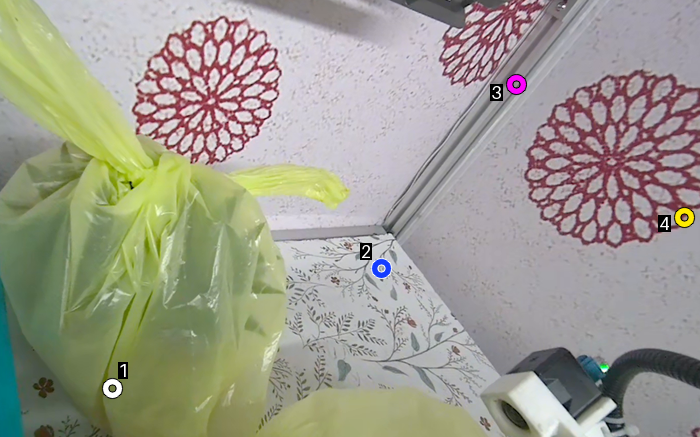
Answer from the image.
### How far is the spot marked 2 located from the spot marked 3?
31.3 centimeters or so.

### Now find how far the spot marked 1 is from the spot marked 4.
I'd say 66.6 centimeters.

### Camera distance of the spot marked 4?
63.3 centimeters.

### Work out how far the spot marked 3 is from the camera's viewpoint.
Estimated at 72.8 centimeters.

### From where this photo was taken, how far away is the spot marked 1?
Roughly 24.5 centimeters.

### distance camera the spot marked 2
About 70.7 centimeters.

